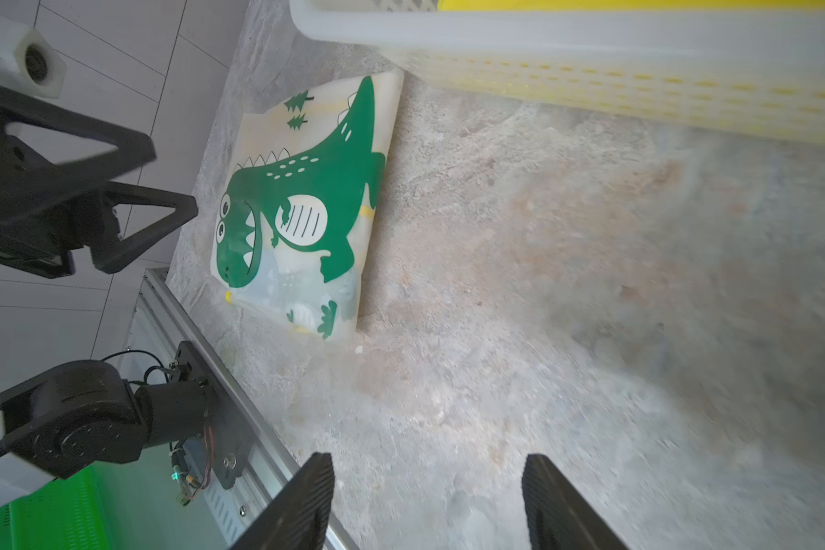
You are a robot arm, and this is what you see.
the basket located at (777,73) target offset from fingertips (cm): right by 9, then up by 10, then forward by 3
